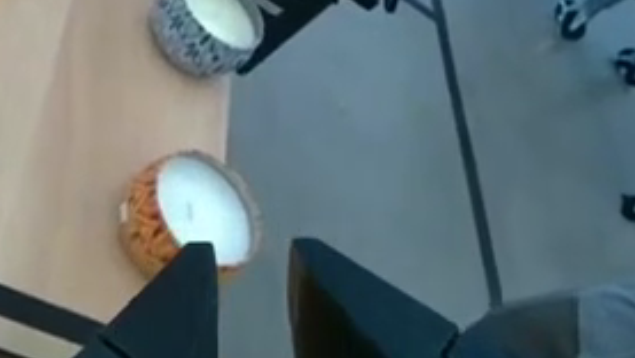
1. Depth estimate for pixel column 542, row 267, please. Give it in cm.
271.6 cm.
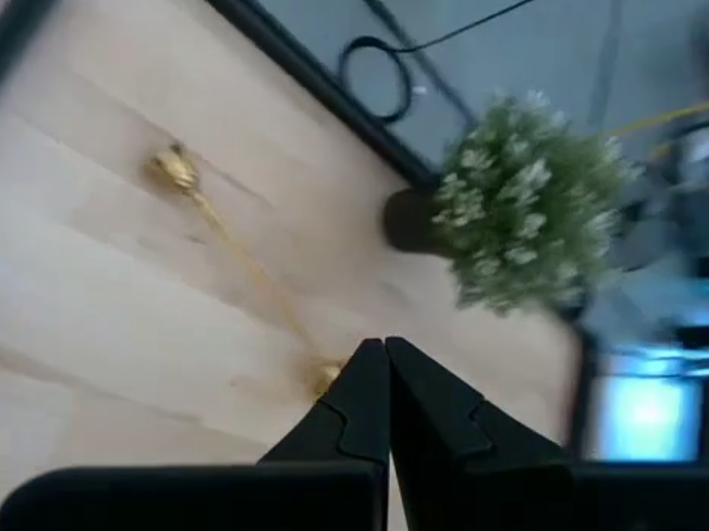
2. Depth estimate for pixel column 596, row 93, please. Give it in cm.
306.7 cm.
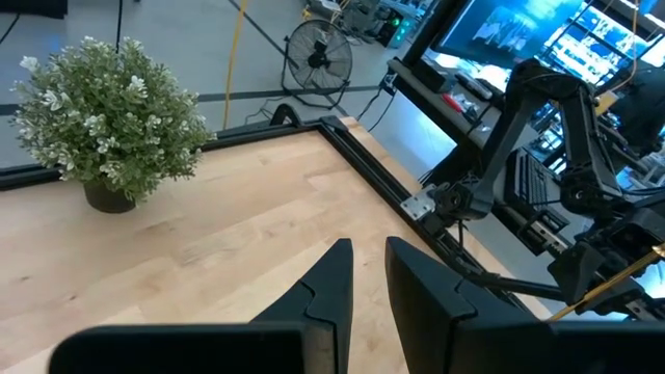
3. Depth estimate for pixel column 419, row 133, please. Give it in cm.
335.2 cm.
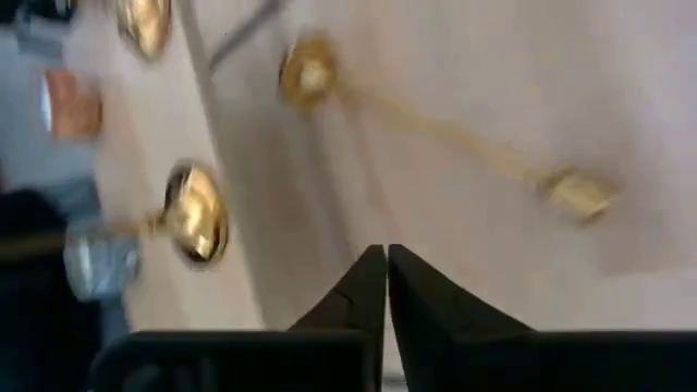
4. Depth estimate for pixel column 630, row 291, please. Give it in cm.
21.9 cm.
